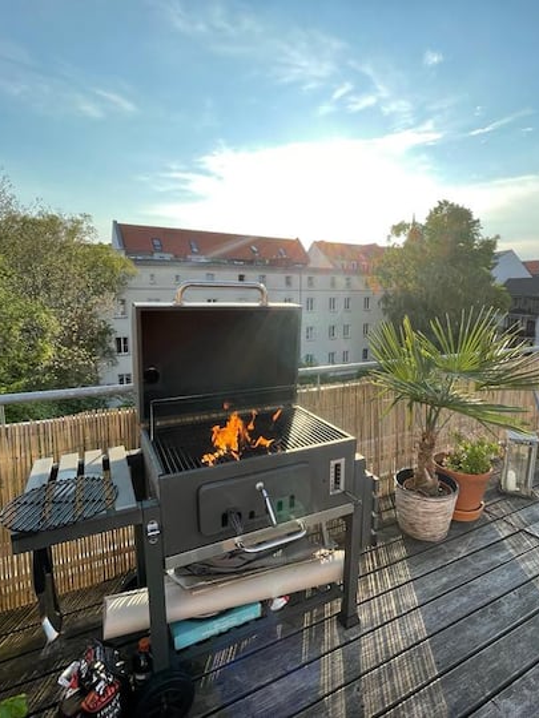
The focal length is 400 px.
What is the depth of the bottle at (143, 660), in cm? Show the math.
Edges: (142, 637), (142, 683)
True size ~ 16.8 cm
Size in the image = 683 - 637 = 46 px
Depth = focal length * true size / size in the image = 400 * 16.8 / 46 = 146.1 cm
